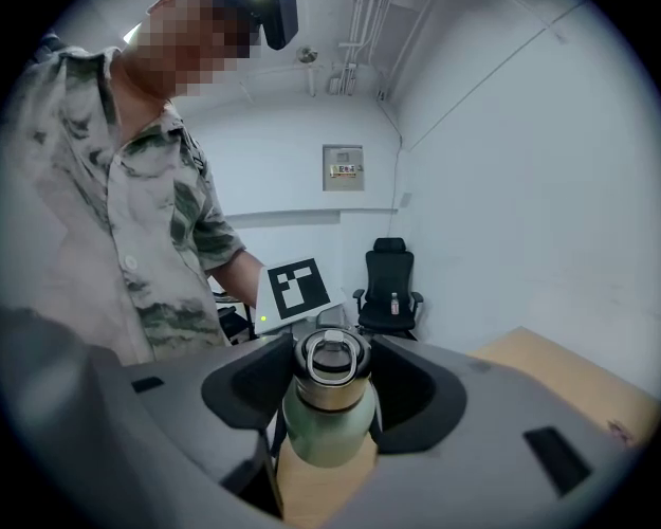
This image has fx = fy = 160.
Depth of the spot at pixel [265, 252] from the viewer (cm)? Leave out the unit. 199.4
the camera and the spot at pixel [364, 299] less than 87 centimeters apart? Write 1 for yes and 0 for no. 0
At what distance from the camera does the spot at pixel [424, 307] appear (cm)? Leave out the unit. 152.0
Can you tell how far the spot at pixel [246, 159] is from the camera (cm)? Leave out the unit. 166.6
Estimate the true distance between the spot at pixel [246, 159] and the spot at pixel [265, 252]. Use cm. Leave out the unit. 123.8
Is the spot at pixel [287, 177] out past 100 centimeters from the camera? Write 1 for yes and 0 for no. 1
